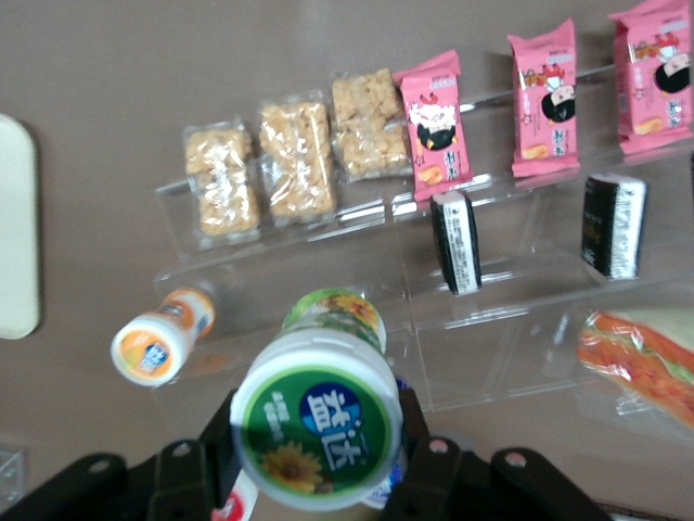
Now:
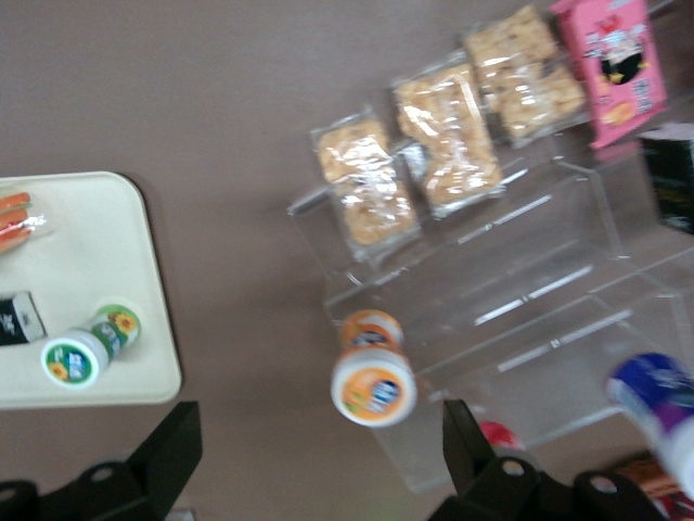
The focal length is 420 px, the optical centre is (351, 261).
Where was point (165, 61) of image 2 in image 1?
[77, 34]
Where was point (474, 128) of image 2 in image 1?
[315, 158]
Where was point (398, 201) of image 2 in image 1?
[242, 204]
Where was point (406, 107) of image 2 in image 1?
[266, 127]
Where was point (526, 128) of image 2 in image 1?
[357, 168]
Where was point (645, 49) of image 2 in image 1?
[456, 127]
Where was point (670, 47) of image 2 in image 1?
[504, 133]
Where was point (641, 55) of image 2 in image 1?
[449, 131]
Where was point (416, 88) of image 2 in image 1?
[275, 112]
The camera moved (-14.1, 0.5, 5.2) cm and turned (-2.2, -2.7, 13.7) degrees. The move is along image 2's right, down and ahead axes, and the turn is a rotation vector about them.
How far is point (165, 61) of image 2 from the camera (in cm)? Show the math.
Same point in image 1: (77, 34)
Lens distortion: small
Without the rotation = (77, 34) rotated by (2.2, 2.7, -13.7) degrees = (53, 89)
Disparity in x = 53 - 165 = -112 px
Pixels from centre = 53 - 351 = -298 px
Depth = (focal length · move right - pixels from centre · move ahead) / disparity = (420 · (-14.1) - (-298) · 5.2) / (-112) = (-5922 - (-1549.6)) / (-112) = -4372.4 / (-112) = 39.0 cm
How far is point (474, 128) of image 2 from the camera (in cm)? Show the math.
Same point in image 1: (315, 158)
Lens distortion: small
Without the rotation = (315, 158) rotated by (2.2, 2.7, -13.7) degrees = (309, 151)
Disparity in x = 309 - 474 = -165 px
Pixels from centre = 309 - 351 = -42 px
Depth = (focal length · move right - pixels from centre · move ahead) / disparity = (420 · (-14.1) - (-42) · 5.2) / (-165) = (-5922 - (-218.4)) / (-165) = -5703.6 / (-165) = 34.6 cm
